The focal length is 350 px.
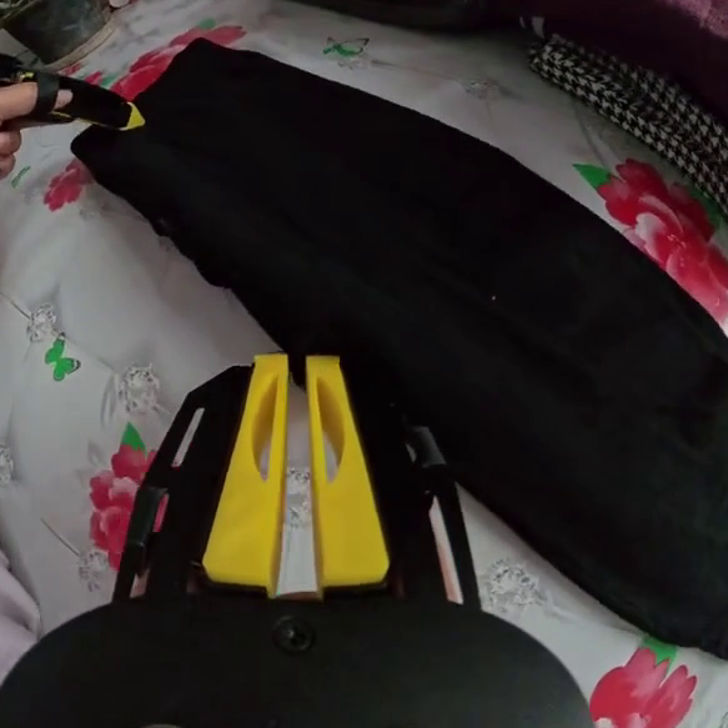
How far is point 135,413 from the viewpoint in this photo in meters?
0.196

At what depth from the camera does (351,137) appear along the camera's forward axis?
0.243 meters

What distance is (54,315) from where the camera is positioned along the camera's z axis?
21.8cm

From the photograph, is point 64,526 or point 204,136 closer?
point 64,526

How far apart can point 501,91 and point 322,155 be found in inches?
7.87

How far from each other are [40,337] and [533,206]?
0.404 metres

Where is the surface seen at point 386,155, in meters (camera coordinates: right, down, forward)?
(0.023, -0.154, 0.237)

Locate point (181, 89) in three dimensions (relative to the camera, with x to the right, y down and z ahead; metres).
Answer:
(-0.178, -0.301, 0.273)

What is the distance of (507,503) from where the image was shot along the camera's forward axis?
173 millimetres

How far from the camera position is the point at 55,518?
6.82 inches

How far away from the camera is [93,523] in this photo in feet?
0.573

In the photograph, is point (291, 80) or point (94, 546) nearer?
point (94, 546)

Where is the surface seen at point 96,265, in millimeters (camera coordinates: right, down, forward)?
(-221, -86, 230)

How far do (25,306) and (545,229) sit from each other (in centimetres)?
43.8

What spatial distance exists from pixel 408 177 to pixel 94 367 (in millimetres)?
269

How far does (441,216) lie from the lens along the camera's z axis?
22.2 centimetres

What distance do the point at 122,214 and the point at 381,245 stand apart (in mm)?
232

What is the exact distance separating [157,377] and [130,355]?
3.2 centimetres

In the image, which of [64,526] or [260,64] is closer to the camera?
[64,526]

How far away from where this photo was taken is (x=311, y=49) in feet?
0.993

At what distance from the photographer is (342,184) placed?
0.757ft
